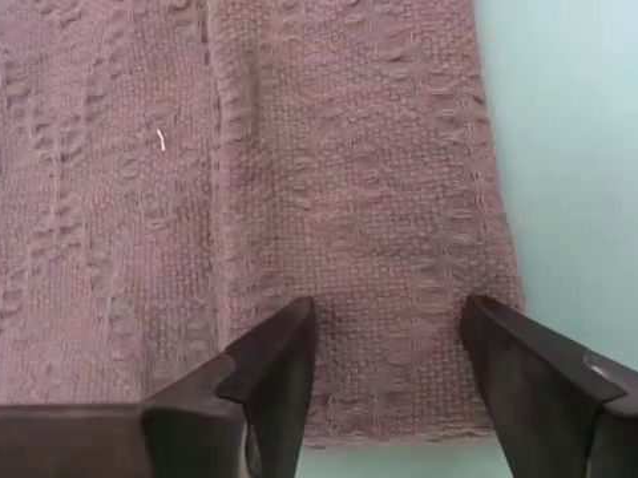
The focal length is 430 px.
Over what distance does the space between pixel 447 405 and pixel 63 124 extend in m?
0.141

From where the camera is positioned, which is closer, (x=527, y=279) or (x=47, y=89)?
(x=527, y=279)

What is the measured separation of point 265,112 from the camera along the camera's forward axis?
0.122m

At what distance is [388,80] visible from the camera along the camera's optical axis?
4.47 inches

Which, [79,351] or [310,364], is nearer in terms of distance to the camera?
[310,364]

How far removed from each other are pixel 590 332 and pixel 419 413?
1.82 inches

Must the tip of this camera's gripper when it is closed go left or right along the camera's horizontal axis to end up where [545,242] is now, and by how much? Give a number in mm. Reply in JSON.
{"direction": "right", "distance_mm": 38}

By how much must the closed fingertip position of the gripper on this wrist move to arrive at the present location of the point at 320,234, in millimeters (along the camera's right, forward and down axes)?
(-18, 6, -21)

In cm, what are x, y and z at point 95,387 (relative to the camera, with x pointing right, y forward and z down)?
(-6.4, 12.8, 4.3)

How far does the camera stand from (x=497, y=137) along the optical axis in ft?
0.350

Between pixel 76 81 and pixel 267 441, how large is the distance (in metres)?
0.128

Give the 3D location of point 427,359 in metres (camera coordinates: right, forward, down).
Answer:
(0.027, 0.106, 0.030)

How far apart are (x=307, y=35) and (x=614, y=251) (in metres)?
0.098

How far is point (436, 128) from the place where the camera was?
4.30 inches

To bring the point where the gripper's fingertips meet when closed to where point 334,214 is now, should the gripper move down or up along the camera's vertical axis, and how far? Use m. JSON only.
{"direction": "up", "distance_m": 0.027}

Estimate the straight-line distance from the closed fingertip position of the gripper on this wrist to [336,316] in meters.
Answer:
0.014

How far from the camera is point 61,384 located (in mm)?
131

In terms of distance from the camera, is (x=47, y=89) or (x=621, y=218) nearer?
(x=621, y=218)

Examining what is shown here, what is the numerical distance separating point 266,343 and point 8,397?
0.103m

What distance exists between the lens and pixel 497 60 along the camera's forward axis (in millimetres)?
107

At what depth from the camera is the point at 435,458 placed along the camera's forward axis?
10.8cm

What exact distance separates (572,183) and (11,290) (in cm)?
16.7

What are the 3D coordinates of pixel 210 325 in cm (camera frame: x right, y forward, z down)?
(-3.0, 12.3, 2.4)

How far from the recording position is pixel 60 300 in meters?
0.136

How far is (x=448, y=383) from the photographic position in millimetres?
105
